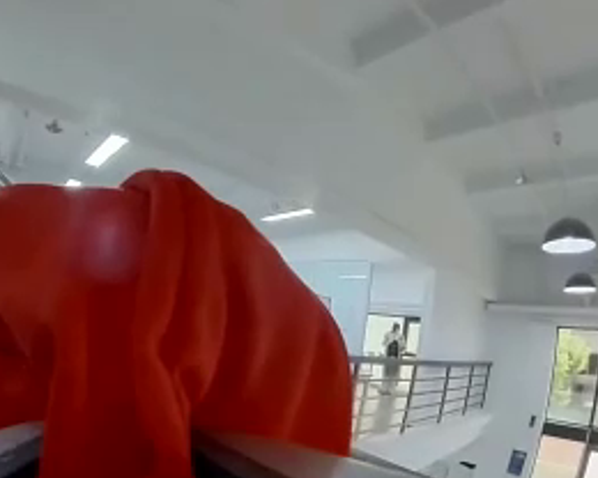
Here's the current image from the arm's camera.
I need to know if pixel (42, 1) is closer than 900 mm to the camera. No
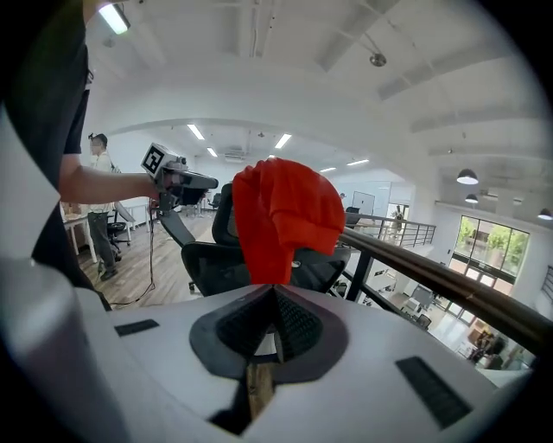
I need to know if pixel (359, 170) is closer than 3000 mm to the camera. No
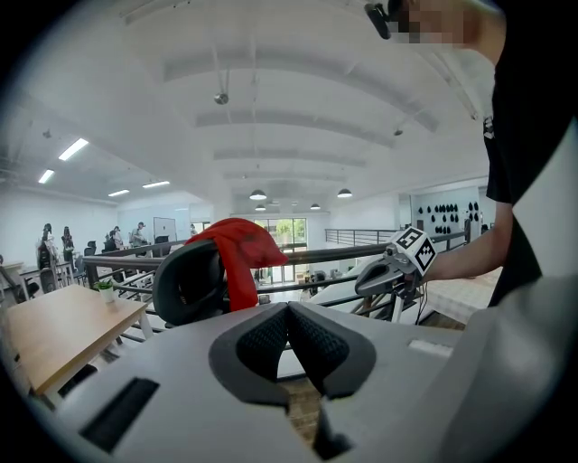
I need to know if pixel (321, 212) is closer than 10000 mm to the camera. Yes
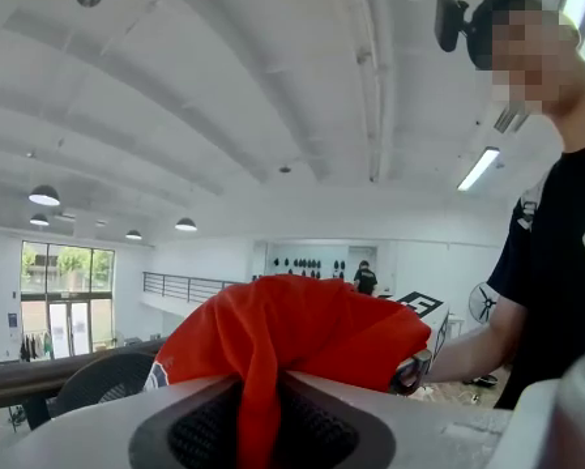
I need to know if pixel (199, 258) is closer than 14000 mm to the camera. Yes
